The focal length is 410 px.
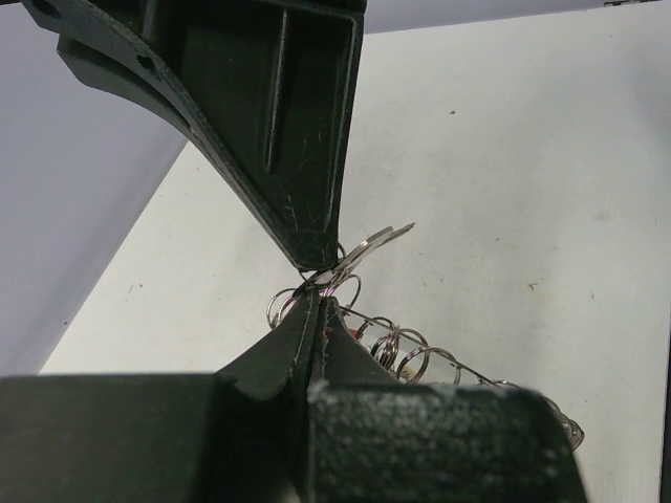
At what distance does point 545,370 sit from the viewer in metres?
0.35

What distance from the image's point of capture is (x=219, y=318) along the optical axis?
50.7cm

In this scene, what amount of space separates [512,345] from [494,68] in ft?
1.25

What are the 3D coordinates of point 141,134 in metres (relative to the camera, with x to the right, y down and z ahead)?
(-0.333, -0.211, 0.709)

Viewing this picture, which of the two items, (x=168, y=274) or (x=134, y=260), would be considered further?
(x=134, y=260)

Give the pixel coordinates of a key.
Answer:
[375,238]

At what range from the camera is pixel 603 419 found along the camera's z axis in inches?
12.45

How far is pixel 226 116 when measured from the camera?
123mm

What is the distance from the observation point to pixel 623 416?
1.025 ft

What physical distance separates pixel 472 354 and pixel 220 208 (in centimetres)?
40.9

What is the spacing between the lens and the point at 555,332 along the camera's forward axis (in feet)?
1.18

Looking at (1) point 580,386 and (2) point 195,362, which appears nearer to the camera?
(1) point 580,386

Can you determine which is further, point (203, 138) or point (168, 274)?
point (168, 274)

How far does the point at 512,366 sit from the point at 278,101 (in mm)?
325

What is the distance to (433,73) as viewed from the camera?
58.6cm

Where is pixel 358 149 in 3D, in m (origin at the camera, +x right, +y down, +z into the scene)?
(0.034, -0.146, 0.564)

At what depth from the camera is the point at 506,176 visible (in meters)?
0.46

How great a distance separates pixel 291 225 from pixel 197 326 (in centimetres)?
42.5
